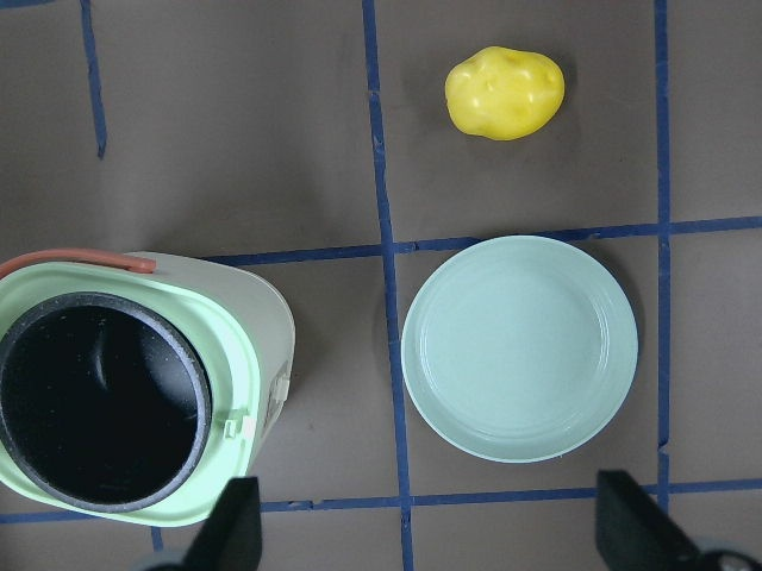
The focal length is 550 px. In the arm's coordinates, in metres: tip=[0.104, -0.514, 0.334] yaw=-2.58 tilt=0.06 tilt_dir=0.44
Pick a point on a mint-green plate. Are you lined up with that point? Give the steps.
Mint-green plate: at (519, 336)
Going straight down, the gripper lands at: (420, 319)
Error right in the image ≈ 0.089 m
Error up in the image ≈ -0.017 m
Image right, in the arm's axes = (cos(yaw), sin(yaw)) = (cos(-2.58), sin(-2.58)) = (-0.846, -0.533)
Image up, in the arm's axes = (-sin(yaw), cos(yaw)) = (0.533, -0.846)
Move = error right · image right + error up · image up = 0.089 · (-0.846, -0.533) + (-0.017) · (0.533, -0.846) = (-0.084, -0.033) m
Target = tip + move = (0.104, -0.514) + (-0.084, -0.033) = (0.020, -0.547) m
Distance to move = √((-0.084)² + (-0.033)²) = 0.090 m
Lined up (within 0.02 m)? 0.090 ≥ 0.02, so no
